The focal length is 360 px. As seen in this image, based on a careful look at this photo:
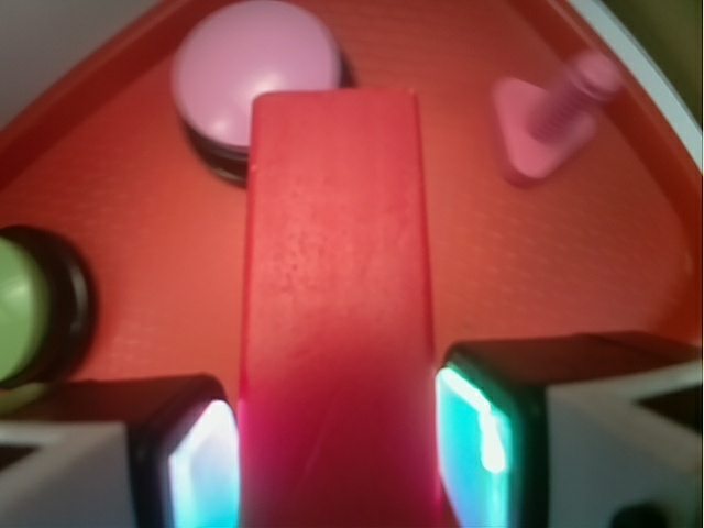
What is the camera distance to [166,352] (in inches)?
6.88

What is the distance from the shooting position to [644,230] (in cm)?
17.3

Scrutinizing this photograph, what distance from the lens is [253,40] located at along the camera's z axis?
0.153 metres

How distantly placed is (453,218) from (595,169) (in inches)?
3.13

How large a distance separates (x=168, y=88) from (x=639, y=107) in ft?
0.788

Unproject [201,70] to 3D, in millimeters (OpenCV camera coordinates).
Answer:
(-58, -87, 154)

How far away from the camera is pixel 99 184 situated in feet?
0.602

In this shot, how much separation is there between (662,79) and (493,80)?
0.108 metres

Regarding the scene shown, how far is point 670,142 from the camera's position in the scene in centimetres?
16.2

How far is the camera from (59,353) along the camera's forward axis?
0.162 meters

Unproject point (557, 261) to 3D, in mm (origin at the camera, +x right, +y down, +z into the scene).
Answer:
(108, -4, 172)

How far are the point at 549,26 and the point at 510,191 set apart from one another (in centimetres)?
9.1

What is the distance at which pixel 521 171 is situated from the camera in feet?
0.551

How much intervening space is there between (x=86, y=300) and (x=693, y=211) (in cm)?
31.0

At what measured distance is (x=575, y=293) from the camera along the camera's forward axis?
0.170 meters

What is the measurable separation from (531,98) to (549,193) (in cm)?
4.8

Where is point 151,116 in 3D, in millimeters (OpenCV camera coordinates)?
(-97, -81, 186)

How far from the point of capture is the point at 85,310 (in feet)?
0.559
